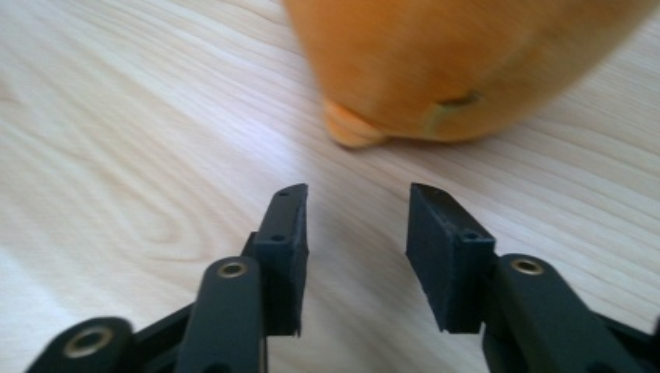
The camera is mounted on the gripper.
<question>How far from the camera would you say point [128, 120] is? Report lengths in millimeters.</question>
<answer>It's 140 mm away.</answer>
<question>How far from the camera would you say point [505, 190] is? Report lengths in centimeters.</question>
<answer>I'd estimate 12.6 cm.</answer>
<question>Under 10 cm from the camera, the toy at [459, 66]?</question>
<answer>yes</answer>
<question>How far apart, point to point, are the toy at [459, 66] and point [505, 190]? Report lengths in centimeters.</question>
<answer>Approximately 6.1 cm.</answer>
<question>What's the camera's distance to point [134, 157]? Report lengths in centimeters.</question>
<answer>Its depth is about 13.1 cm.</answer>
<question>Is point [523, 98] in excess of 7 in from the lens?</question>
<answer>no</answer>
